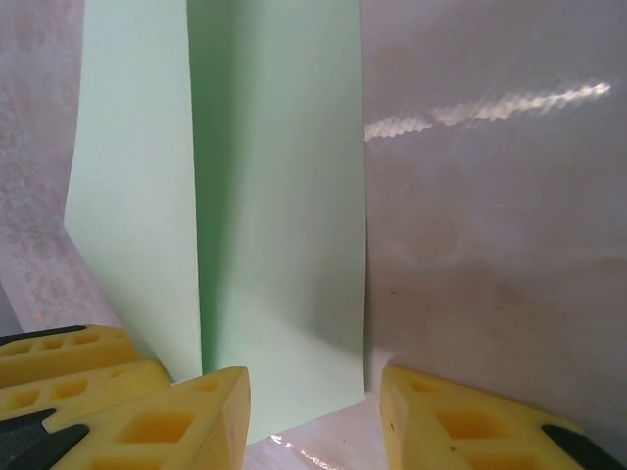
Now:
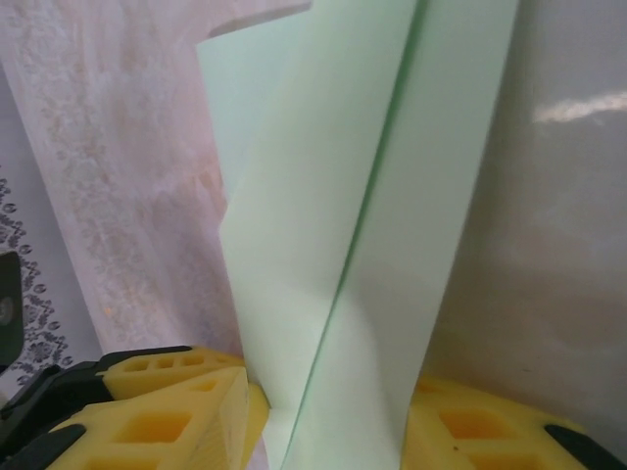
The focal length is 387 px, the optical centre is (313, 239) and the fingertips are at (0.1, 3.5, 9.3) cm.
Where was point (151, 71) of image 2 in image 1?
[48, 45]
